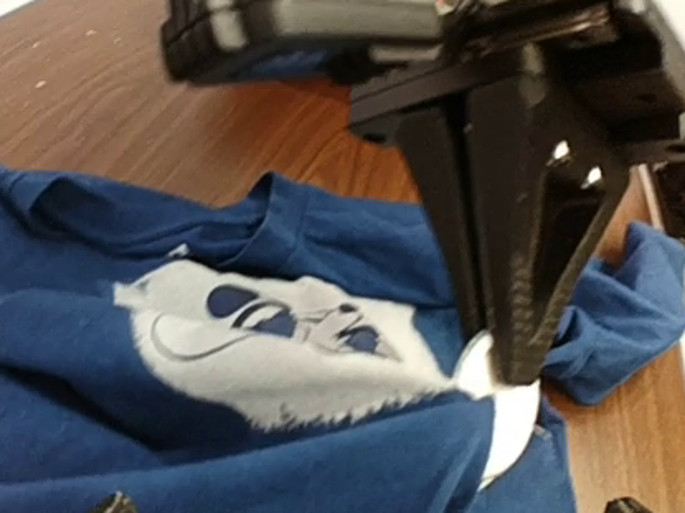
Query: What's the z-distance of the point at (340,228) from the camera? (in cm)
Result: 30.6 centimeters
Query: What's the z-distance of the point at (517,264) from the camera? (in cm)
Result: 13.5 centimeters
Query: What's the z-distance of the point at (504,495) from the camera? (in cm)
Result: 23.5 centimeters
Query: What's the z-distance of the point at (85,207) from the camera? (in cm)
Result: 27.4 centimeters
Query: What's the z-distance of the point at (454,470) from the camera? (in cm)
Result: 12.4 centimeters
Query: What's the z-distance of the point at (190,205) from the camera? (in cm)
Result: 30.2 centimeters
